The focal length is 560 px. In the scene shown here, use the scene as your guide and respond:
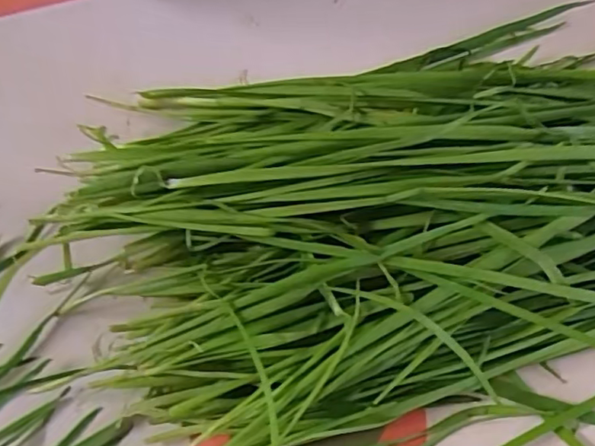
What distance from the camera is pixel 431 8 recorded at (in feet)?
1.15

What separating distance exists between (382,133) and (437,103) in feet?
0.17

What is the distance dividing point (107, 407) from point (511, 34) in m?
0.27

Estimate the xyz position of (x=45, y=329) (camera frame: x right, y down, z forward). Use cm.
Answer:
(-11.0, 4.8, 26.4)

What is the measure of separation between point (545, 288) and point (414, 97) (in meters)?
0.12

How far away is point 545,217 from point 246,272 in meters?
0.13

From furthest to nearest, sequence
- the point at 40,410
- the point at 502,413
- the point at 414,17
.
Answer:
the point at 414,17 → the point at 40,410 → the point at 502,413

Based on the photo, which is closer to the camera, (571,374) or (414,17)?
(571,374)

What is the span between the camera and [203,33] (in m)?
0.34

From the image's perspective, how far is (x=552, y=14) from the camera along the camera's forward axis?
305 millimetres

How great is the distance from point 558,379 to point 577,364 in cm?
1.0

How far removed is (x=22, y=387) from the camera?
0.25 metres

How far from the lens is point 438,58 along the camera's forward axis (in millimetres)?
298

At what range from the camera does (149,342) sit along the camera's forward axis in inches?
9.15

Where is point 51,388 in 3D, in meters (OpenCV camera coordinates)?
(-0.101, 0.070, 0.243)

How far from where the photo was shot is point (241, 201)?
237mm

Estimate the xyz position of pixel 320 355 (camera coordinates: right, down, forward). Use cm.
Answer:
(1.0, 5.1, 21.1)

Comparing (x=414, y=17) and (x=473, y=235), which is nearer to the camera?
(x=473, y=235)

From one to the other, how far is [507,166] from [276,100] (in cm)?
11.7

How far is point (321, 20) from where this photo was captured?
351 millimetres

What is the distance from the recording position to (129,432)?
235mm

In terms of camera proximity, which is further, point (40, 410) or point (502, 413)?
point (40, 410)

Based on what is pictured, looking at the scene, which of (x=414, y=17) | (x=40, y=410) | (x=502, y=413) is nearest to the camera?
(x=502, y=413)
